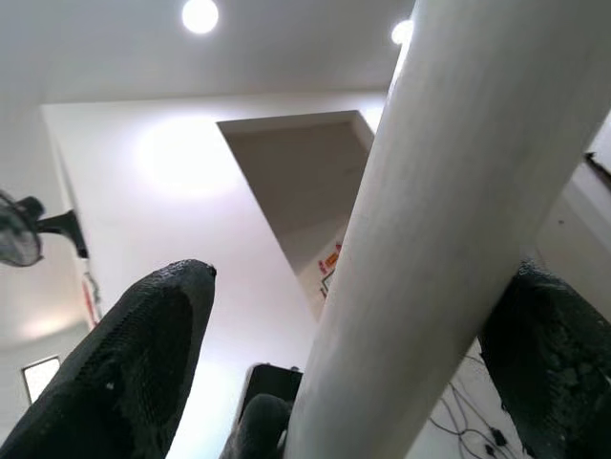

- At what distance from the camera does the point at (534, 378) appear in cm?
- 6.5 cm.
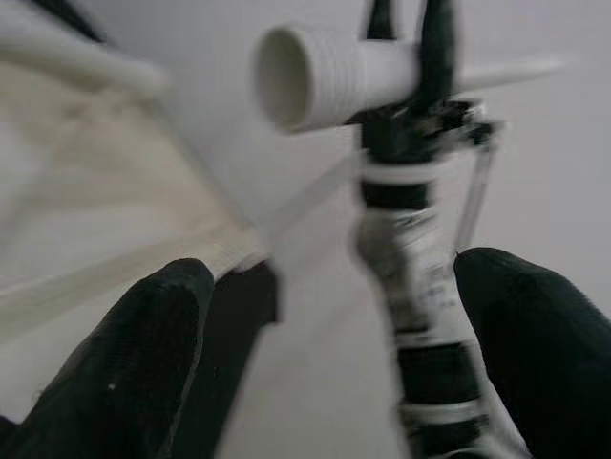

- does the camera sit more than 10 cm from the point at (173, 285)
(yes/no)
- No.
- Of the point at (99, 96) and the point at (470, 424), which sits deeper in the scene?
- The point at (99, 96).
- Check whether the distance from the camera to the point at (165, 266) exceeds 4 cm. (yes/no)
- Yes.
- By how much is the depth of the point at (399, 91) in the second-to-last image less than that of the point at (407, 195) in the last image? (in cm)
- 19.3 cm.
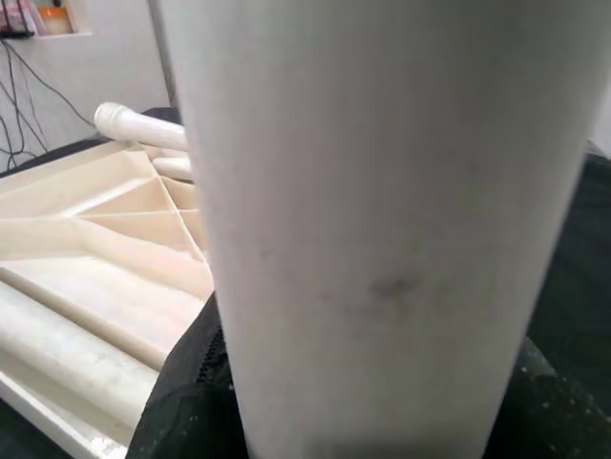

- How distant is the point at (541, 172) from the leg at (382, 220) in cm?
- 2.1 cm.
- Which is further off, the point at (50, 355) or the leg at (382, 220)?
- The point at (50, 355).
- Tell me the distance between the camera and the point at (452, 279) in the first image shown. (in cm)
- 6.5 cm.
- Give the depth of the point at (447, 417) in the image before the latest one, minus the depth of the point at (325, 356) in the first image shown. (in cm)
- 18.4 cm.
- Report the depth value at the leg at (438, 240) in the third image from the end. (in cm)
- 6.2 cm.
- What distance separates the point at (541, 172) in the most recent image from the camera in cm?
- 4.8 cm.
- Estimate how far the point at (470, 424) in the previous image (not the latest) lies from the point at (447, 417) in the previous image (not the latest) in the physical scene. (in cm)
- 1.6 cm.
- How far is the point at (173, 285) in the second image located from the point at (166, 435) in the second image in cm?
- 2.8 cm.
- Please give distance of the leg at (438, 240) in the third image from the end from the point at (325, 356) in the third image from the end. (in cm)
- 3.8 cm.
